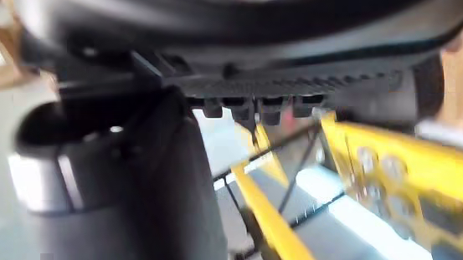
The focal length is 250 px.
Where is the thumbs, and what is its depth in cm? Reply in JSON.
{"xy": [128, 225], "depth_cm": 5.0}
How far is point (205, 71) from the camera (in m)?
0.061
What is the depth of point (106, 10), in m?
0.048
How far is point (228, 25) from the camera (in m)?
0.052
